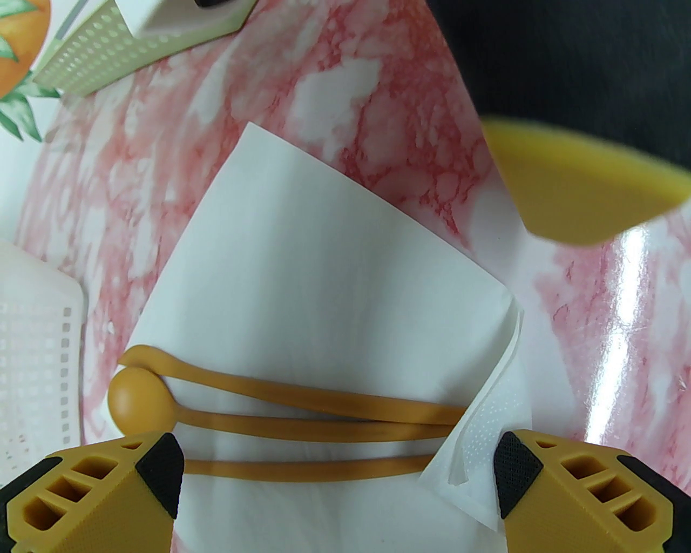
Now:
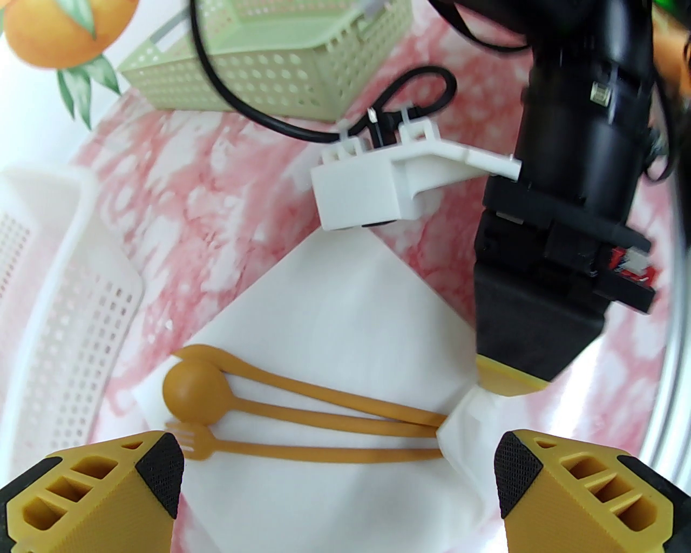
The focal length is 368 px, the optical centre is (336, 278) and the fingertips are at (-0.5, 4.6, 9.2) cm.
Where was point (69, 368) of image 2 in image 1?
[29, 405]
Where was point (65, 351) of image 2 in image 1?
[15, 391]
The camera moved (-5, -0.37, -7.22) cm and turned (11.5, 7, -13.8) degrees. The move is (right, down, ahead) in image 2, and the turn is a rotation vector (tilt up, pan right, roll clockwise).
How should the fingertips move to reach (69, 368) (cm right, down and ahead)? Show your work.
In image 1: (29, 405)
Lens distortion: too large to triangulate
Depth ≈ 18.0 cm
Right of the camera ≈ -17.3 cm
Down from the camera ≈ 5.8 cm
Offset = (right, down, depth) - fingertips = (-17.3, 5.8, 18.0) - (-0.5, 4.6, 9.2) = (-16.8, 1.2, 8.8) cm
Would the fingertips close on that exact spot? no
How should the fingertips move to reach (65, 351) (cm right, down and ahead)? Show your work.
In image 1: (15, 391)
Lens distortion: too large to triangulate
Depth ≈ 17.2 cm
Right of the camera ≈ -16.7 cm
Down from the camera ≈ 4.5 cm
Offset = (right, down, depth) - fingertips = (-16.7, 4.5, 17.2) - (-0.5, 4.6, 9.2) = (-16.2, -0.1, 8.0) cm
Would the fingertips close on that exact spot? no
